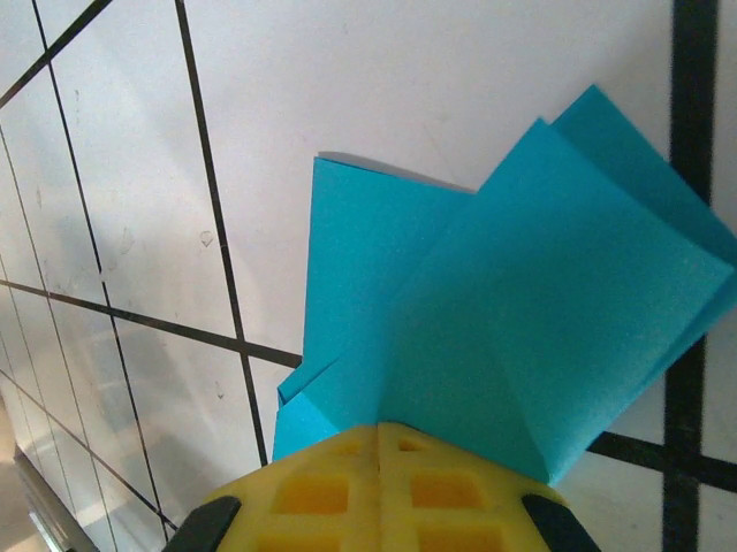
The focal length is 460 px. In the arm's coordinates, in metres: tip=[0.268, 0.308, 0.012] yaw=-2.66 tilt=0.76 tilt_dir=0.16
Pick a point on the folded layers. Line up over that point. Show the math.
Folded layers: pixel (519, 311)
Where the gripper would land: (385, 443)
Offset right in the image ≈ 0.029 m
Offset up in the image ≈ 0.037 m
Image right, in the arm's axes = (cos(yaw), sin(yaw)) = (cos(-2.66), sin(-2.66)) = (-0.886, -0.463)
Image up, in the arm's axes = (-sin(yaw), cos(yaw)) = (0.463, -0.886)
Move = offset right × image right + offset up × image up = 0.029 × (-0.886, -0.463) + 0.037 × (0.463, -0.886) = (-0.009, -0.046) m
Goal = tip + move = (0.268, 0.308) + (-0.009, -0.046) = (0.259, 0.262) m
Length of the move = √((-0.009)² + (-0.046)²) = 0.047 m
Lined up before the move (within 0.02 m)? 0.047 ≥ 0.02, so no
